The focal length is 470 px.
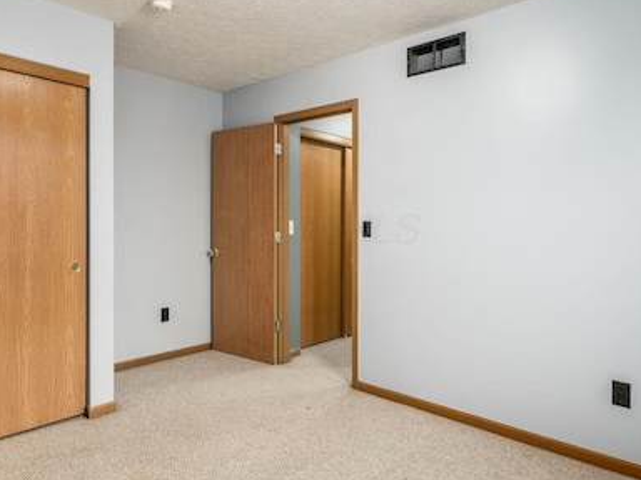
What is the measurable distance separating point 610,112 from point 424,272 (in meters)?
1.33

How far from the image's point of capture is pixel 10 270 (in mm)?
2494

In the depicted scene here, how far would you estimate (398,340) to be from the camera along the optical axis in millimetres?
3161

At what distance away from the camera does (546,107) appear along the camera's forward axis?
2496mm

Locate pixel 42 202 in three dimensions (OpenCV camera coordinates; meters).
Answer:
(-1.55, -0.21, 2.59)

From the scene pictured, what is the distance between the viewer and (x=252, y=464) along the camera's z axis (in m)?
2.30

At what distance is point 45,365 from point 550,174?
2951mm

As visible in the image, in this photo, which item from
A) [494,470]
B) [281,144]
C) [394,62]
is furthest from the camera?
[281,144]

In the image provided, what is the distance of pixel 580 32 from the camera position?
238cm

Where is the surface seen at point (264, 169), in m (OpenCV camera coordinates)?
(-0.47, -0.60, 3.91)

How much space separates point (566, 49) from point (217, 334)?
136 inches

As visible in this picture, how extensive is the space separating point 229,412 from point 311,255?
1.84m

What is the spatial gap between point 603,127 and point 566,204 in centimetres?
41

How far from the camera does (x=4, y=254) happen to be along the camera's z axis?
2468 millimetres

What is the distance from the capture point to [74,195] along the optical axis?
272 centimetres

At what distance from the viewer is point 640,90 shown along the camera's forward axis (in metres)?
2.22

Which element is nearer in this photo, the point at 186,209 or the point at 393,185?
the point at 393,185

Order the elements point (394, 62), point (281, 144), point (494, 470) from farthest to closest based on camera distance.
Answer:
point (281, 144) → point (394, 62) → point (494, 470)

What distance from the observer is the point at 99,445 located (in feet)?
8.09

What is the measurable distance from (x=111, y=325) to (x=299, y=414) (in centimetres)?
129

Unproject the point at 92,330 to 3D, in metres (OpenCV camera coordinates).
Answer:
(-1.37, 0.54, 2.82)

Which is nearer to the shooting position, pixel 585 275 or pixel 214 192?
pixel 585 275

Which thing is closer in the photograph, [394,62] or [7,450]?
[7,450]
